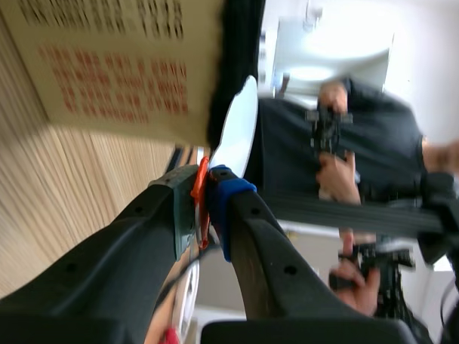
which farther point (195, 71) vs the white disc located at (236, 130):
The white disc located at (236, 130).
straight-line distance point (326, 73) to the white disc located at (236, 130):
3.0 metres.
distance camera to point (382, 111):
1.0 metres.
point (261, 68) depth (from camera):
2.5 metres.
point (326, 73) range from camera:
2.8 metres.
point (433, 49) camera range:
2.3 metres.
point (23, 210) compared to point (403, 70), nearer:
Point (23, 210).
